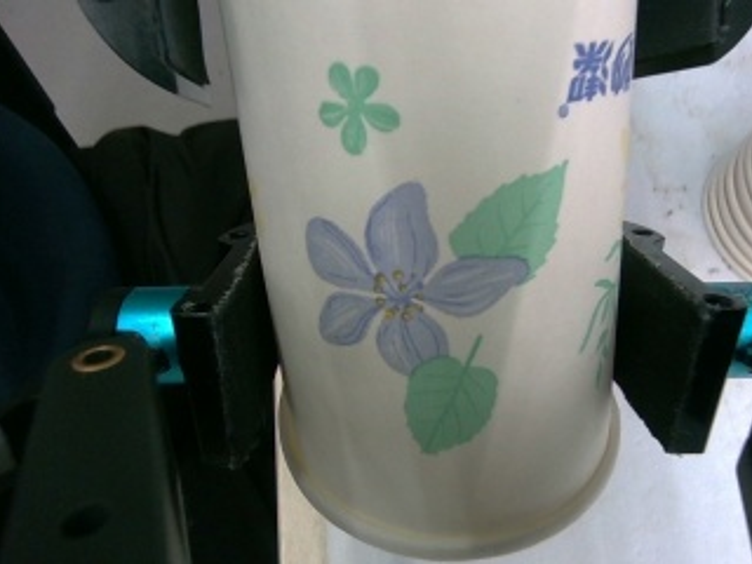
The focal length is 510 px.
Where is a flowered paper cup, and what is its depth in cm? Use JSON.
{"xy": [433, 111], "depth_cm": 6.3}
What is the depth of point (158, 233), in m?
0.312
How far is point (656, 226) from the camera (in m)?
0.201
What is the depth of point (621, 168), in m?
0.078
